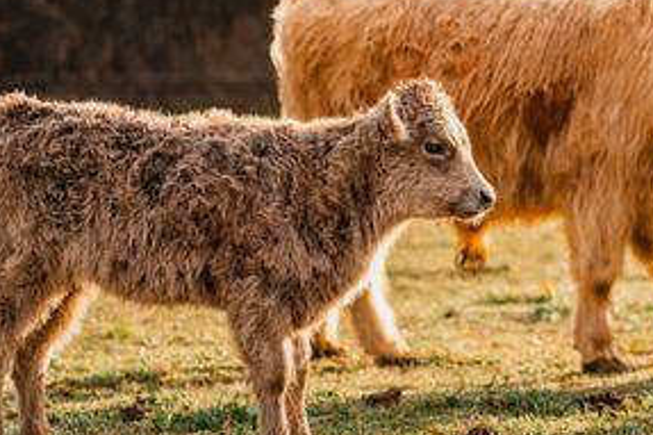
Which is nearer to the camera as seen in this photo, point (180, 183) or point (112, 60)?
point (180, 183)

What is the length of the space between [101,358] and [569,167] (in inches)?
140

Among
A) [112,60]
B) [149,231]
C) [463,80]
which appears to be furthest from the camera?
[112,60]

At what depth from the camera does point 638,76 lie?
11.0 metres

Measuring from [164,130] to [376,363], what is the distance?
393 centimetres

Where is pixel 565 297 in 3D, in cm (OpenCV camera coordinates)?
(216, 72, 1448)

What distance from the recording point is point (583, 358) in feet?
35.8

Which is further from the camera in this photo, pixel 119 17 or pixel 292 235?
pixel 119 17

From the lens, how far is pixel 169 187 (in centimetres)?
748

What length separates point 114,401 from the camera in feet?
32.0

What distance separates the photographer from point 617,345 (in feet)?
39.5

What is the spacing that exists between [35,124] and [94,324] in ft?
17.1

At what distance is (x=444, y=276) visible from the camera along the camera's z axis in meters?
15.9

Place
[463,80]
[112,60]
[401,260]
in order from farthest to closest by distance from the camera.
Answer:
[112,60], [401,260], [463,80]

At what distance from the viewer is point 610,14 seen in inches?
441

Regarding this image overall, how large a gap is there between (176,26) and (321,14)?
27.4 metres

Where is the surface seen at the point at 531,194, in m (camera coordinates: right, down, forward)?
(1.45, -0.16, 11.34)

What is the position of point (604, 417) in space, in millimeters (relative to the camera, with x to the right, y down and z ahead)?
(1561, 1126, 9012)

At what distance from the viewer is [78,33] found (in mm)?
37232

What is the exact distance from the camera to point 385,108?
7730 millimetres

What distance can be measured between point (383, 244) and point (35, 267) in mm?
1656

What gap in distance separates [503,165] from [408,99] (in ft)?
11.8

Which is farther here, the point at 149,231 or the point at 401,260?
the point at 401,260
